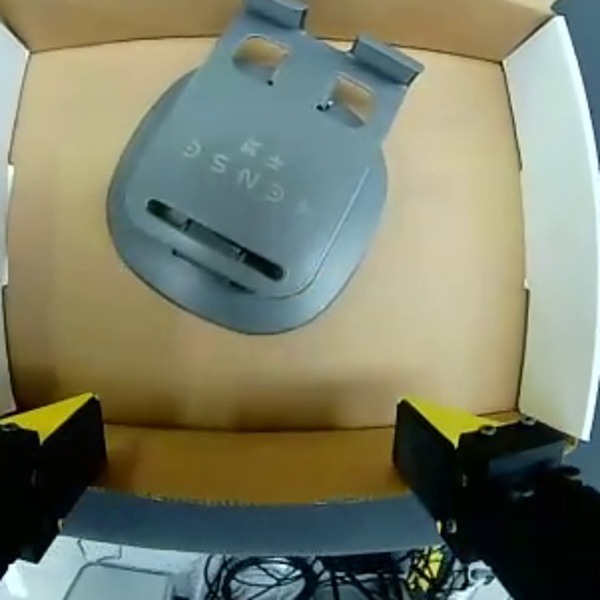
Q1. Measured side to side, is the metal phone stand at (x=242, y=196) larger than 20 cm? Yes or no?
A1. No

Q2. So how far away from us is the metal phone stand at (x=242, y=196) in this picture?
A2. Estimated at 110 mm.

